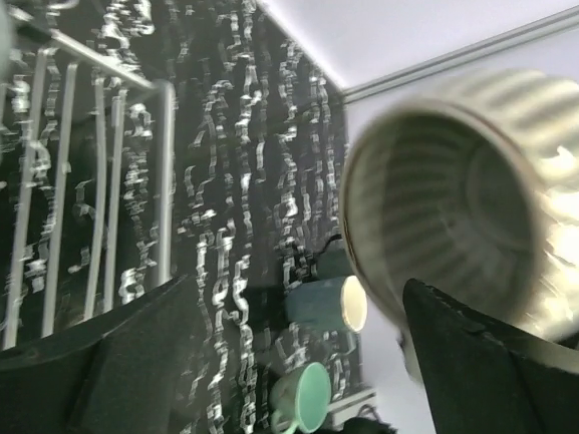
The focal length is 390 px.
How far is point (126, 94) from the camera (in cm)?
43.1
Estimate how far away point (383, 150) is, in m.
0.17
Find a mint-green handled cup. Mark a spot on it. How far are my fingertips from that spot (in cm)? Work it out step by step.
Where the fingertips would meet: pixel (300, 291), depth ≈ 14.9 cm
Mint-green handled cup: pixel (302, 414), depth ≈ 55.6 cm
Ahead = object depth - fingertip depth = 55.6 - 14.9 = 40.7 cm
Right of the fingertips ≈ -0.2 cm
Down from the fingertips ≈ 23.0 cm
Distance = sqrt(ahead^2 + right^2 + down^2) = sqrt(40.7^2 + (-0.2)^2 + 23.0^2) = 46.7 cm
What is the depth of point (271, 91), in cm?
68.9
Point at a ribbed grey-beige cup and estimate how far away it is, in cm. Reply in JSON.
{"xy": [483, 190], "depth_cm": 18.1}
